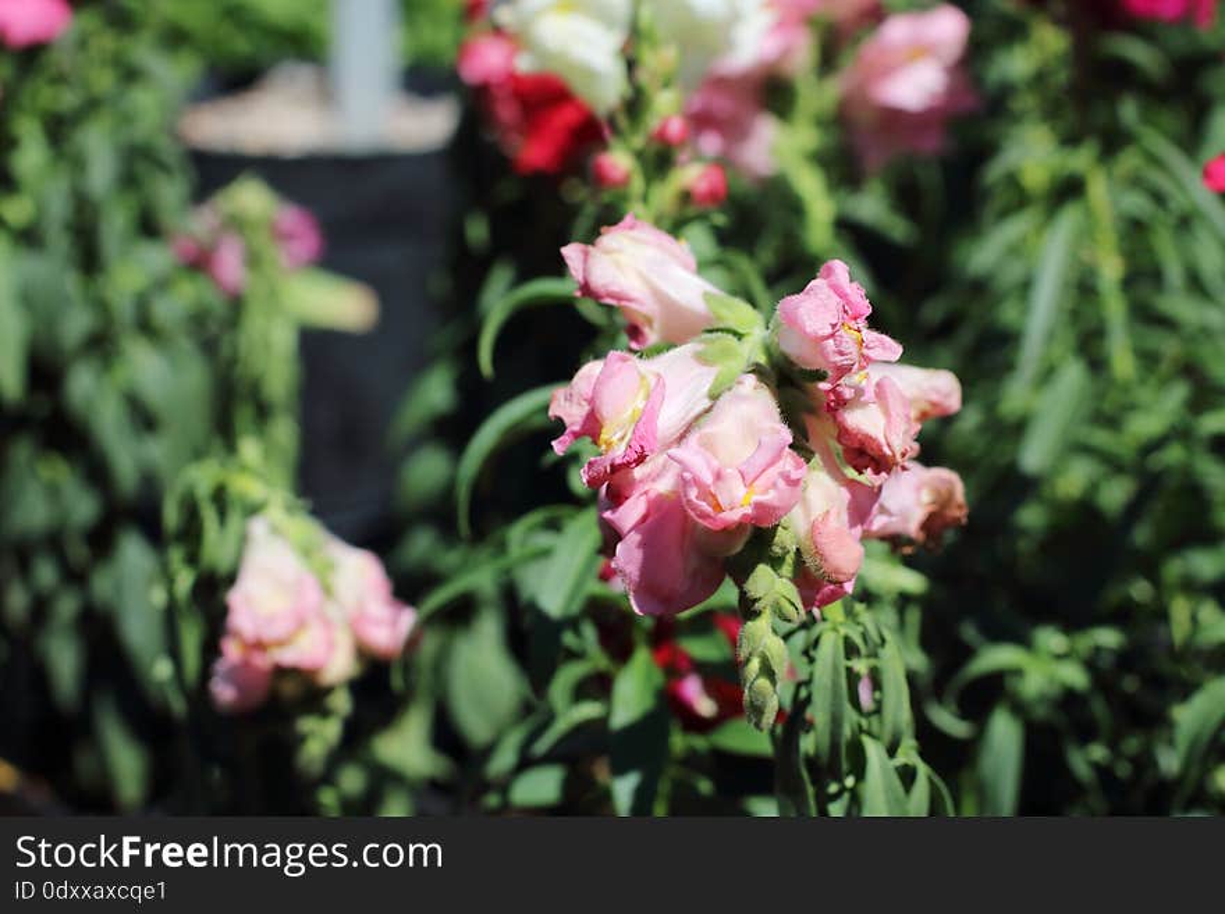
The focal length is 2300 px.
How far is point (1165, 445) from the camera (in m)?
0.645
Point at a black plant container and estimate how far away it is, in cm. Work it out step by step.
Location: (375, 362)
Edge pixels: (358, 541), (412, 78)
Span in the image = √((412 − 358)² + (541 − 78)²) = 466 px
True span ≈ 26.3 cm
Distance from the camera = focal length × true span ÷ span in the image = 2300 × 26.3 ÷ 466 = 129.8 cm
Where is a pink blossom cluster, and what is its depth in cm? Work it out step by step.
Location: (739, 430)
Edge pixels: (567, 263), (957, 525)
Span in the image = √((957 − 567)² + (525 − 263)²) = 470 px
True span ≈ 9.2 cm
Distance from the camera = focal length × true span ÷ span in the image = 2300 × 9.2 ÷ 470 = 45.0 cm
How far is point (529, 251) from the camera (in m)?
0.774
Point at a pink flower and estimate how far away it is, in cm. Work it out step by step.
Location: (830, 522)
Edge pixels: (827, 418), (830, 603)
Span in the image = √((830 − 827)² + (603 − 418)²) = 185 px
True span ≈ 3.6 cm
Distance from the camera = focal length × true span ÷ span in the image = 2300 × 3.6 ÷ 185 = 44.8 cm
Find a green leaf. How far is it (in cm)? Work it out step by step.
Location: (1047, 294)
Edge pixels: (1022, 388), (1072, 203)
Span in the image = √((1072 − 1022)² + (388 − 203)²) = 192 px
True span ≈ 5.7 cm
Distance from the camera = focal length × true span ÷ span in the image = 2300 × 5.7 ÷ 192 = 68.3 cm
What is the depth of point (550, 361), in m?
0.816
